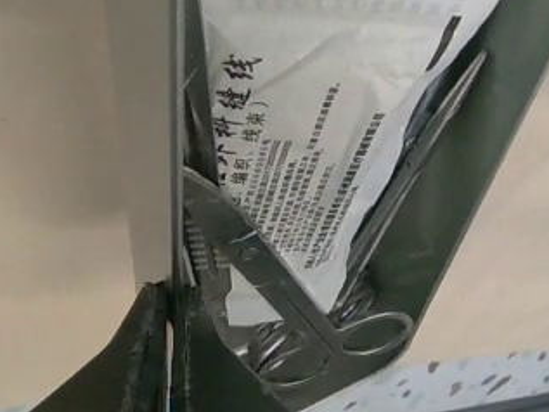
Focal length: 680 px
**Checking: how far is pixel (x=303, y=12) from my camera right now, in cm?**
Around 12.3 centimetres

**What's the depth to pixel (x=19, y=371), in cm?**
Around 29.1 centimetres

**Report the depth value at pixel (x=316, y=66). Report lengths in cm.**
Around 13.1 centimetres

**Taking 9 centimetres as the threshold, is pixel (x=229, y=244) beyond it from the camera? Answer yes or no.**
Yes

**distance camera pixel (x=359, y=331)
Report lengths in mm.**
Around 212 millimetres

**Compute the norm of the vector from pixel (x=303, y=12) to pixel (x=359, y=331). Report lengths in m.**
Around 0.117 metres

